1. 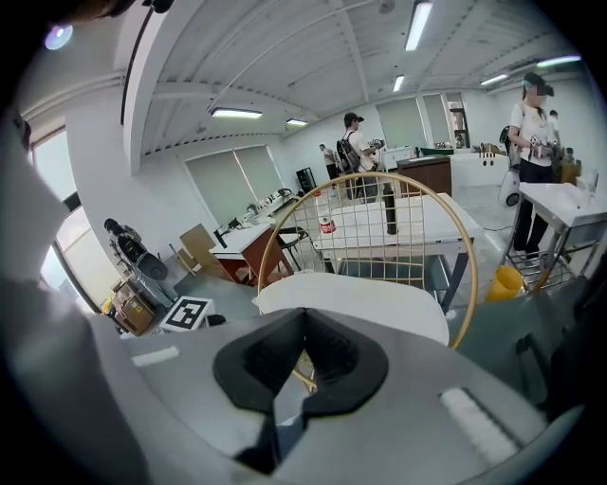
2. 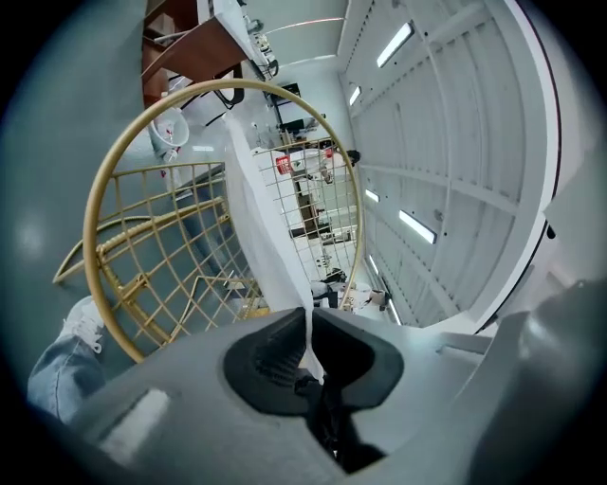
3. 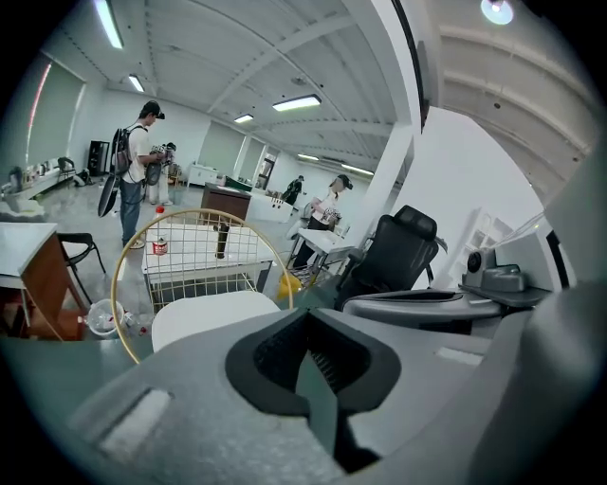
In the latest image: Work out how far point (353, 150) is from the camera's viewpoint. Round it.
The camera is 3.6m from point (353, 150).
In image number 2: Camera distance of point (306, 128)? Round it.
Point (306, 128) sits about 4.4m away.
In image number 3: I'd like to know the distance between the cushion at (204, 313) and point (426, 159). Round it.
3.3m
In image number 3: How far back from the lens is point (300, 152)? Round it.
About 4.9m from the camera.
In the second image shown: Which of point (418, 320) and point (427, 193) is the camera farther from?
I think point (418, 320).
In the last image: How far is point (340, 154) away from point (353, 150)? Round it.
Estimated: 0.6m.
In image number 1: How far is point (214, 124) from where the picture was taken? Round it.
Approximately 2.4m.
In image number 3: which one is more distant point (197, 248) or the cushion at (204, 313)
The farther one is point (197, 248).
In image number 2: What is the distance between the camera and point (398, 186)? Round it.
3.1m.
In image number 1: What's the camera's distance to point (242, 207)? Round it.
It's 4.2m away.
